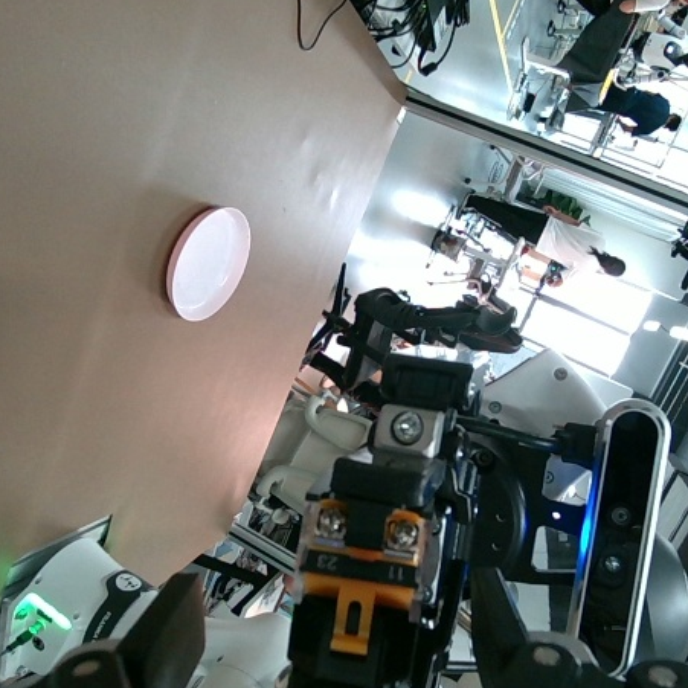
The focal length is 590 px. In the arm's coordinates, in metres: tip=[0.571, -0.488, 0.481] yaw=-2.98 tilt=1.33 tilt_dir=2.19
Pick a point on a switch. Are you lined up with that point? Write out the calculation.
Switch: pixel (365, 585)
Spot straight below the gripper: (339, 591)
Gap right in the picture ≈ 0.004 m
Gap up in the picture ≈ 0.023 m
Picture right, in the arm's axes = (cos(yaw), sin(yaw)) = (cos(-2.98), sin(-2.98)) = (-0.987, -0.161)
Picture up, in the arm's axes = (-sin(yaw), cos(yaw)) = (0.161, -0.987)
Move = gap right × picture right + gap up × picture up = 0.004 × (-0.987, -0.161) + 0.023 × (0.161, -0.987) = (0.000, -0.023) m
Goal = tip + move = (0.571, -0.488) + (0.000, -0.023) = (0.571, -0.511) m
Distance to move = √(0.000² + (-0.023)²) = 0.023 m
Lined up (within 0.02 m)? 0.023 ≥ 0.02, so no
